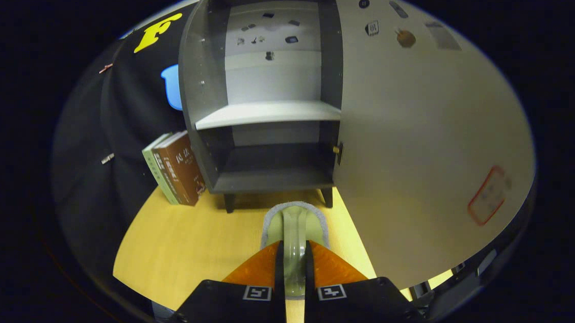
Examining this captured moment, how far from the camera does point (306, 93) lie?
560mm

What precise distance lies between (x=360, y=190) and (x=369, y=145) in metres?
0.097

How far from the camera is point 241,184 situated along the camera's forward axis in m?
0.423

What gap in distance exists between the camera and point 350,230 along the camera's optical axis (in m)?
0.388

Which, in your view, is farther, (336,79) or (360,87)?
(336,79)

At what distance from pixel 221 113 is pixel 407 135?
1.322 feet

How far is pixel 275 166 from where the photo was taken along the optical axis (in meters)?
0.497

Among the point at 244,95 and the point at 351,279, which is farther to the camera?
the point at 244,95

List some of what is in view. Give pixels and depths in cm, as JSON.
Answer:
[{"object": "cabinet", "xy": [271, 113], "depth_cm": 35.2}]

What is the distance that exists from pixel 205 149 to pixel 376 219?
0.401 metres

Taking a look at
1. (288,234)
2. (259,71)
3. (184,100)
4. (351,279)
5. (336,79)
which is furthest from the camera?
(259,71)

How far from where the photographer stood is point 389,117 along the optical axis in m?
0.183

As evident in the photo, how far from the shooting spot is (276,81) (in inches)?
20.76

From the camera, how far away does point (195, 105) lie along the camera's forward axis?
0.316 meters

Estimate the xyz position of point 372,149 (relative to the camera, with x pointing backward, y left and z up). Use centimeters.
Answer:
(-23.4, -13.0, 2.5)

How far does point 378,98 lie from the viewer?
197 millimetres

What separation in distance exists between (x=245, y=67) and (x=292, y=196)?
0.540 meters

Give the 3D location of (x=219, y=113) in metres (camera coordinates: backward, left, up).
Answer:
(-0.401, 0.179, 0.148)
